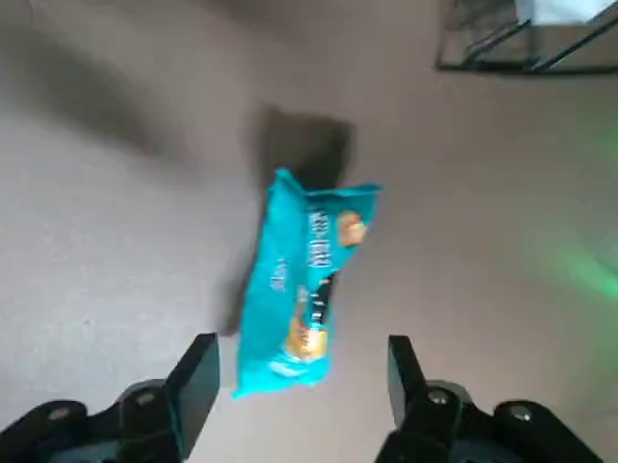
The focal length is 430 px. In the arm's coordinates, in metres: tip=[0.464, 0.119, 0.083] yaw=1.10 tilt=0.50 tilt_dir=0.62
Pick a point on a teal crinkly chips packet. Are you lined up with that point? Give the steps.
Teal crinkly chips packet: at (304, 281)
Where the gripper would land: (248, 262)
Gap right in the picture: about 0.015 m
Gap up in the picture: about 0.005 m (measured in the arm's xy plane; from this camera angle, the point appears below the landing spot)
Picture right, in the arm's axes = (cos(yaw), sin(yaw)) = (cos(1.10), sin(1.10)) = (0.454, 0.891)
Picture up, in the arm's axes = (-sin(yaw), cos(yaw)) = (-0.891, 0.454)
Move = gap right * picture right + gap up * picture up = 0.015 * (0.454, 0.891) + 0.005 * (-0.891, 0.454) = (0.002, 0.016) m
Goal = tip + move = (0.464, 0.119) + (0.002, 0.016) = (0.466, 0.135) m
Length of the move = sqrt(0.002^2 + 0.016^2) = 0.016 m
Lined up (within 0.02 m)? 0.016 < 0.02, so yes
